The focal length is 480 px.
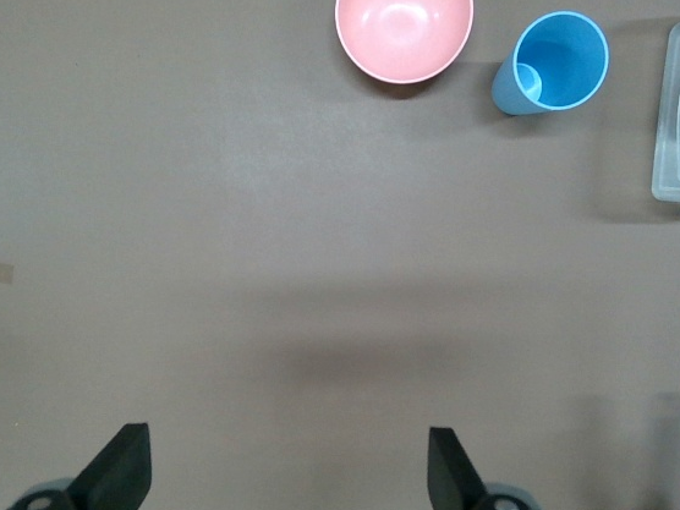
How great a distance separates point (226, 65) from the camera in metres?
0.53

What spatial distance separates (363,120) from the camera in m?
0.53

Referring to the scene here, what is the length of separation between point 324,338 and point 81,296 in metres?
0.30

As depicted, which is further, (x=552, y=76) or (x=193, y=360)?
(x=193, y=360)

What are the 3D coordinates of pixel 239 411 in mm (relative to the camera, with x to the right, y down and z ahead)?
(-123, 191, 568)

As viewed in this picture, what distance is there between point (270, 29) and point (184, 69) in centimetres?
10.6

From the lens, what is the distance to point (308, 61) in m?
0.53

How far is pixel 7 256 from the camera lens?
551 mm

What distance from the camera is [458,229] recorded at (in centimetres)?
54.3

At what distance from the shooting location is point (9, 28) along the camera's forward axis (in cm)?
52.3

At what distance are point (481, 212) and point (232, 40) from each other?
33.7 centimetres

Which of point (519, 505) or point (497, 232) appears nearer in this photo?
point (519, 505)

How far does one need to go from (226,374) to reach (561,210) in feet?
1.42

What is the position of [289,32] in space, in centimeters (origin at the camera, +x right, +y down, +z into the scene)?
(-5.6, -24.5, 52.2)

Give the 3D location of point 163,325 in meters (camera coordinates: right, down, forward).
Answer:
(-0.212, 0.085, 0.558)

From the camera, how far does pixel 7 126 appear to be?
534 mm

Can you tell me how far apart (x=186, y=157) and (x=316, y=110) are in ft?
0.51

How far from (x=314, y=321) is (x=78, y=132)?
0.35m

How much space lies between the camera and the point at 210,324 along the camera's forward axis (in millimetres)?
557

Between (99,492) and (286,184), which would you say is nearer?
(99,492)

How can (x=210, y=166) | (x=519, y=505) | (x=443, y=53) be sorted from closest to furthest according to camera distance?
(x=519, y=505)
(x=443, y=53)
(x=210, y=166)

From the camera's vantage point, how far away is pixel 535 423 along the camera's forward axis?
56.7 centimetres

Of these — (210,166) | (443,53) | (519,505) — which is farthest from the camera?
(210,166)
